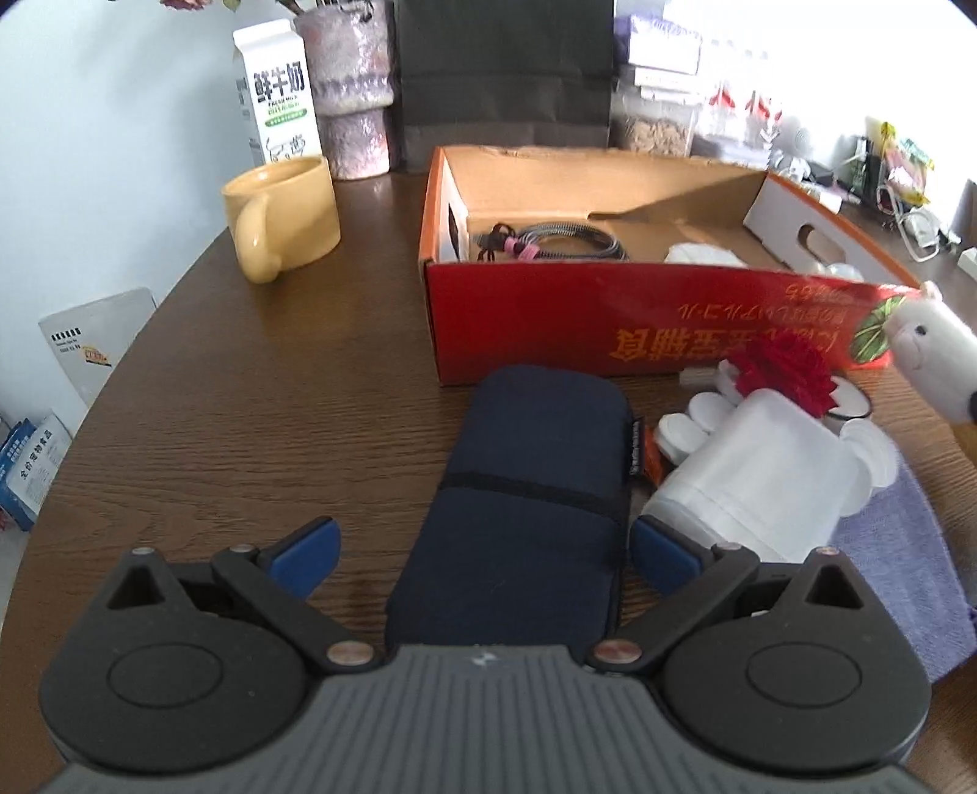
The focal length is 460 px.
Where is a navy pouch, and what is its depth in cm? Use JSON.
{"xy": [517, 558], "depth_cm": 13.8}
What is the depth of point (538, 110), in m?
0.466
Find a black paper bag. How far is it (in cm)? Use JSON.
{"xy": [496, 72], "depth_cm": 43.3}
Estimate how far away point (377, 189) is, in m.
0.478
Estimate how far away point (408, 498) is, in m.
0.188
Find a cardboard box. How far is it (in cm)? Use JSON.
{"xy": [635, 315], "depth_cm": 20.2}
